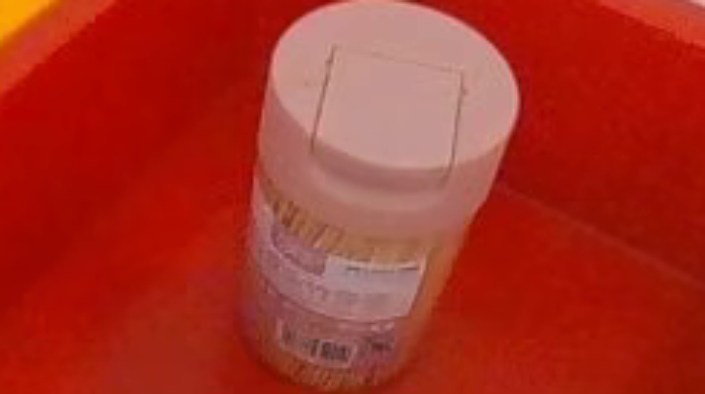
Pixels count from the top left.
Give your best guess for how wide the pink jar is. Answer in meters. A rough figure will do. Number only. -> 0.04
Quick one: depth of the pink jar? Answer in meters. A rough figure will do. Number only. -> 0.22
how long is the thing, the pink jar
Answer in meters. A rough figure will do. Number only. -> 0.09
